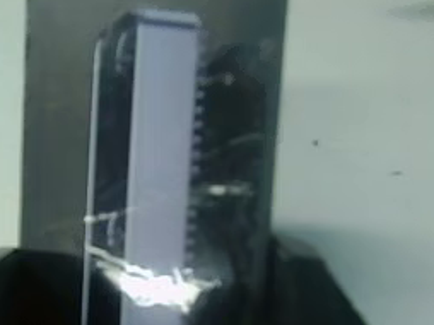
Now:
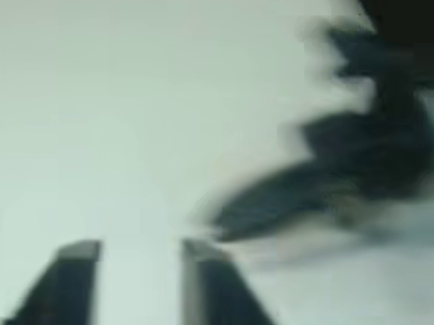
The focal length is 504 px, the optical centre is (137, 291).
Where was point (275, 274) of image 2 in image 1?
[433, 25]
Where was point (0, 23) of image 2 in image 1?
out of view
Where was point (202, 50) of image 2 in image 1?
out of view
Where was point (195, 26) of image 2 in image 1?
out of view
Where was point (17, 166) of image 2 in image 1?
out of view
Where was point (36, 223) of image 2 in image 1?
out of view
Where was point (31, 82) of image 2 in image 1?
out of view
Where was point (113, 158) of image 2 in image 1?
out of view
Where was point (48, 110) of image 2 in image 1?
out of view
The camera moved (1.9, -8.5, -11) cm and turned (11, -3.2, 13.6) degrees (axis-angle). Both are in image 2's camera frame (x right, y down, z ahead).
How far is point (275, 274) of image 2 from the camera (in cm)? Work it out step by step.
In image 1: (433, 25)
Lens distortion: small
With the camera's turn undone = (433, 25) rotated by (-11, 3.2, -13.6) degrees = (387, 73)
Disparity in y = 73 - 274 = -201 px
Pixels from centre = 73 - 291 = -218 px
Depth = (focal length · move down - pixels from centre · move ahead) / disparity = (504 · (-8.5) - (-218) · (-11)) / (-201) = (-4284 - 2398) / (-201) = -6682 / (-201) = 33.2 cm
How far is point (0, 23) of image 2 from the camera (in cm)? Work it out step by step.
In image 1: out of view, so can't triangulate
Depth by eye ≈ 60.6 cm
